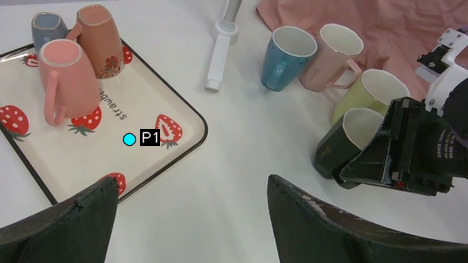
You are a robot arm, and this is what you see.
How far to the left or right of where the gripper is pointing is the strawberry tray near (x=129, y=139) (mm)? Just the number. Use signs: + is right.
-103
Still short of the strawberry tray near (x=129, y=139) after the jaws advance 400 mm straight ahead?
no
